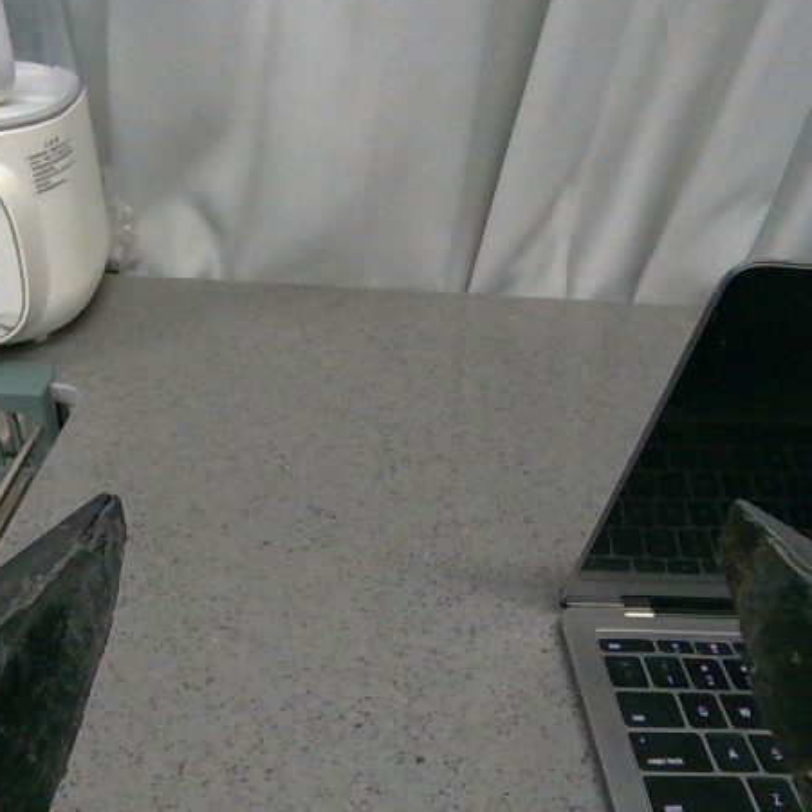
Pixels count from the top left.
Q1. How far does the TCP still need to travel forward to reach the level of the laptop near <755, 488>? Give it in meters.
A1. 0.149 m

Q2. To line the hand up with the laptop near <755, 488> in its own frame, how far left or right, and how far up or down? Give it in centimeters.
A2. Right 15.2 cm, then down 11.1 cm

